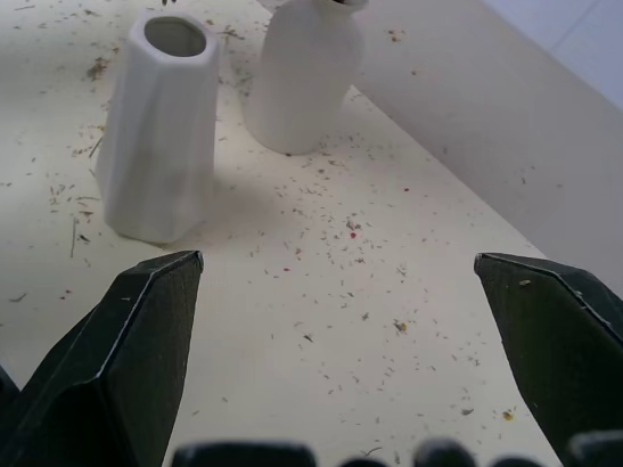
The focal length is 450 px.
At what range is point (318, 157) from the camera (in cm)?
41.4

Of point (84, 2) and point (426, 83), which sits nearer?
point (84, 2)

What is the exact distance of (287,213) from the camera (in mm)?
369

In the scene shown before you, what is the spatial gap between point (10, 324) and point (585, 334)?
287 millimetres

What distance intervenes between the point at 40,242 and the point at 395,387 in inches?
10.22

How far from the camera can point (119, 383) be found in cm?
6.1

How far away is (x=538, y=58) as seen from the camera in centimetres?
70.4

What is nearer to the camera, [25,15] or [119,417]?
[119,417]

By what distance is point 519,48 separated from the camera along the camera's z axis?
27.51 inches

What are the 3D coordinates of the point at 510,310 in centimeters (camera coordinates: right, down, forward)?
(4.1, 1.6, 9.2)

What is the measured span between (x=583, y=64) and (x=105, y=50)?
679 mm

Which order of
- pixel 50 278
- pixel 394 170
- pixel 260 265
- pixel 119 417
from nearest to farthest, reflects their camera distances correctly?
1. pixel 119 417
2. pixel 50 278
3. pixel 260 265
4. pixel 394 170

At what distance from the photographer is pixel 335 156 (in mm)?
423

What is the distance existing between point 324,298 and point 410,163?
19.1 cm

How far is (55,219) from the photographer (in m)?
0.294

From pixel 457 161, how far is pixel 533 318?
1.410ft

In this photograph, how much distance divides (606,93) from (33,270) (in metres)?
0.791

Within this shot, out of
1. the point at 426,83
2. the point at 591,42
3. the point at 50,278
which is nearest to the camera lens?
the point at 50,278

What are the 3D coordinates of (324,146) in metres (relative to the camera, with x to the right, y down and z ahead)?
(0.013, -0.083, 0.423)

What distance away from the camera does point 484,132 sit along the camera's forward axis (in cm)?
53.6

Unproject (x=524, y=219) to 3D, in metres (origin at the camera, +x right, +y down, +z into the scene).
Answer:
(0.227, -0.016, 0.479)

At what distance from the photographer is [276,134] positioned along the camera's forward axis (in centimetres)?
38.0

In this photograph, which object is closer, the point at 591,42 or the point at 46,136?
the point at 46,136
